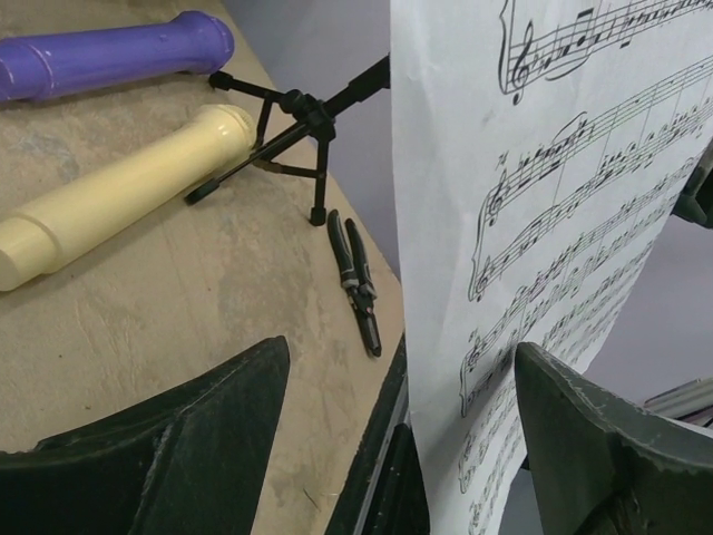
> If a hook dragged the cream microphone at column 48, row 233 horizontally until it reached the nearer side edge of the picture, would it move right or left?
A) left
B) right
A
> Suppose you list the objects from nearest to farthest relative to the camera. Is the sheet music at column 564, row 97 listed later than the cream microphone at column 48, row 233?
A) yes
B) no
B
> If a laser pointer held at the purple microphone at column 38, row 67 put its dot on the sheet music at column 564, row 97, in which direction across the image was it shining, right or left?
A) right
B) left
A
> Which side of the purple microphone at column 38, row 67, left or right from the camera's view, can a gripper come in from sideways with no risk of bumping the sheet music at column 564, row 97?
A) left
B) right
A
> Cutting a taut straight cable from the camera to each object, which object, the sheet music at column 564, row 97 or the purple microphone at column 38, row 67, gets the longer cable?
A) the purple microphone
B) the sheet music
A
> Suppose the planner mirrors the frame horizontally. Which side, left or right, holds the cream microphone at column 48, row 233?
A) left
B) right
B
